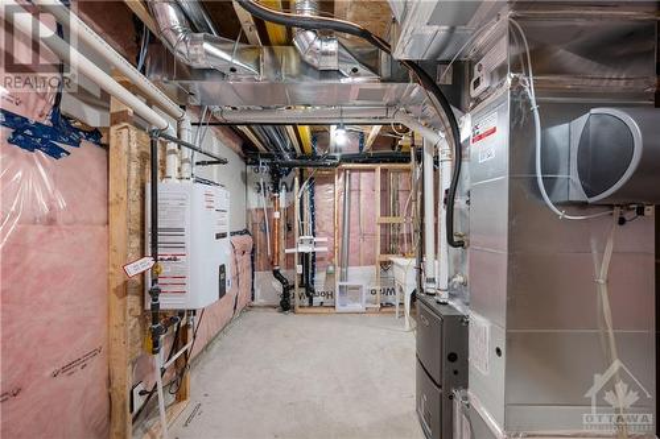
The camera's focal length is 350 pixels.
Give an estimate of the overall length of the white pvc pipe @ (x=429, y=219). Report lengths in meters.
0.92 m
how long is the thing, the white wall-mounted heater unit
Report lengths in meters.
0.64 m
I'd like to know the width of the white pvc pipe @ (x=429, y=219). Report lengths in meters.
0.06 m
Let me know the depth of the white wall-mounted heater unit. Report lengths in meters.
1.80 m
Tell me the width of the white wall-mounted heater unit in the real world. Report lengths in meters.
0.43 m
